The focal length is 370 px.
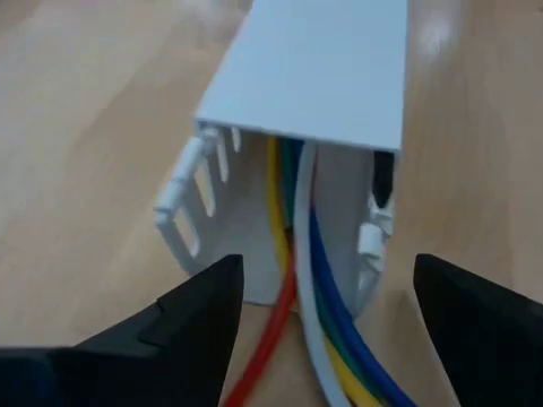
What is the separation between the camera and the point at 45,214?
0.443 ft

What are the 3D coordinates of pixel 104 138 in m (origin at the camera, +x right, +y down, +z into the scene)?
(-0.068, -0.027, 0.156)

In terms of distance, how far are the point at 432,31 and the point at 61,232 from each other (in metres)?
0.202

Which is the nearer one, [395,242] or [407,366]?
[407,366]

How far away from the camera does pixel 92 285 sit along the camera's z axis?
11.8 centimetres

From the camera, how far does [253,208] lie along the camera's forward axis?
12.9 cm

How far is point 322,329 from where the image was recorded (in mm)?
101

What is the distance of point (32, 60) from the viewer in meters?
0.190

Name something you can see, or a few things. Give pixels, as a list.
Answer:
- white slotted plastic cable duct (315,78)

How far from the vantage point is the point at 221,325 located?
8.5 centimetres

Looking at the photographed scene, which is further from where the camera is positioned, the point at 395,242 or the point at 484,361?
the point at 395,242

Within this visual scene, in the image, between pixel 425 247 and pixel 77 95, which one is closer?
pixel 425 247

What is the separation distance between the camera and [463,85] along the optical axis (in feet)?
0.552

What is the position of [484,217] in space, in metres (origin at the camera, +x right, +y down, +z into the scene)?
(0.077, 0.005, 0.126)

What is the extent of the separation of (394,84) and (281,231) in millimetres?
54

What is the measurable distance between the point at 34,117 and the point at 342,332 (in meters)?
0.157

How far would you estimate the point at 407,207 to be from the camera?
0.424ft

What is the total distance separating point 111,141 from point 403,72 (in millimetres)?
117
